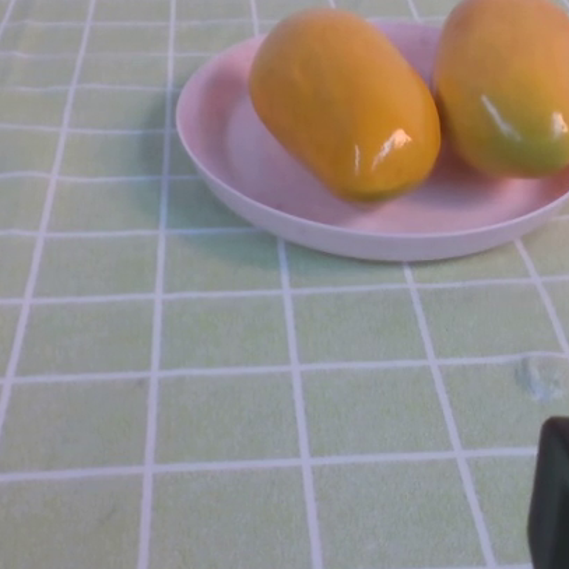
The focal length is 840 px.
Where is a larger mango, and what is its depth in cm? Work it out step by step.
Location: (339, 95)
Opposite edges: (294, 157), (400, 52)
Size in pixels = sqrt((400 - 294)^2 + (157 - 52)^2) = 149 px
True size: about 6.4 cm
Depth = focal length * true size / size in pixels = 840 * 6.4 / 149 = 36.1 cm
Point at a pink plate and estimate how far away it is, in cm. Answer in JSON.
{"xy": [460, 213], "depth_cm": 35.4}
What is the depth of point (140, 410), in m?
0.276
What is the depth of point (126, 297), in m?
0.317
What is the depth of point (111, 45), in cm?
47.4
